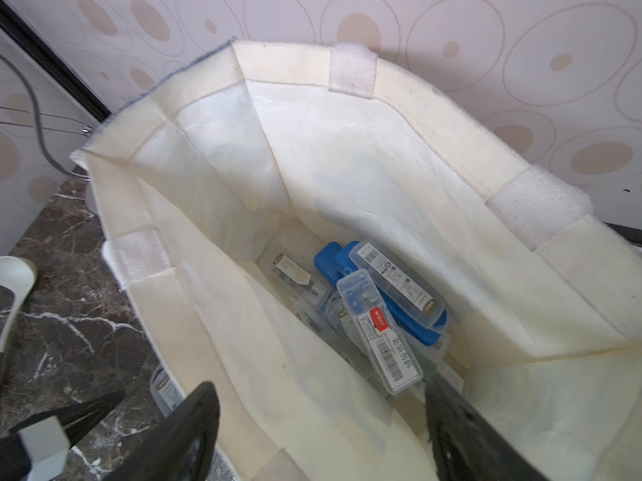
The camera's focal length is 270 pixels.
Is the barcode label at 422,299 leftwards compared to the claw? No
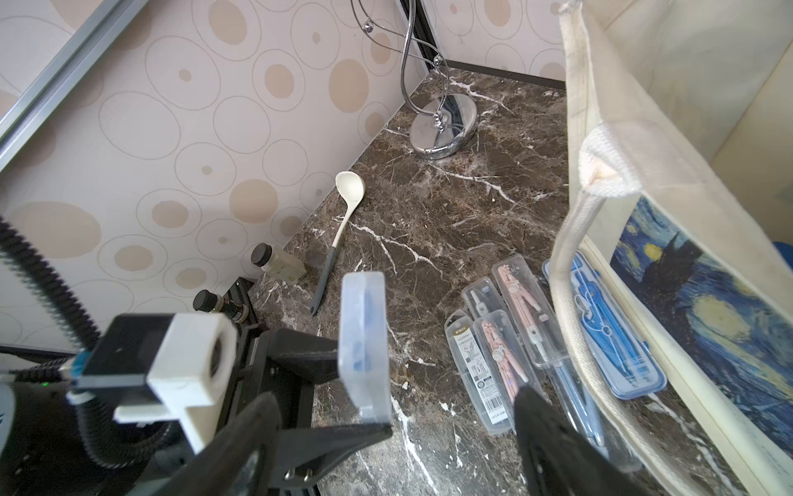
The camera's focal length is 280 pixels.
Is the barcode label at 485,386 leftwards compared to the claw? No
